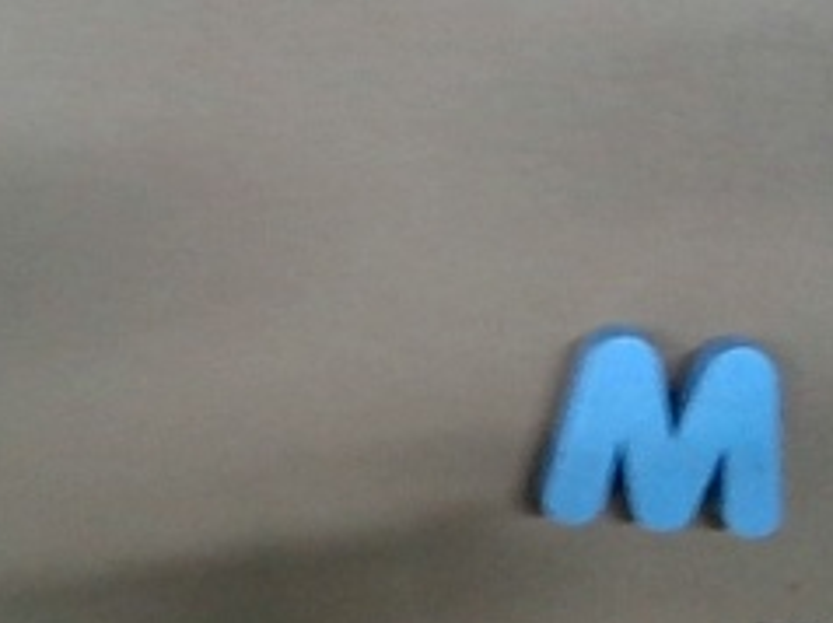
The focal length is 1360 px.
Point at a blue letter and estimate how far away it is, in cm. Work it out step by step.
Position in the image: (617, 425)
Edge pixels: (559, 424), (779, 441)
Size in pixels = √((779 - 559)² + (441 - 424)²) = 221 px
Real size ≈ 3.6 cm
Depth = focal length · real size / size in pixels = 1360 · 3.6 / 221 = 22.2 cm
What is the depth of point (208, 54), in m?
0.21
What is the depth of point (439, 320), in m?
0.22
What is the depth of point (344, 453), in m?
0.22
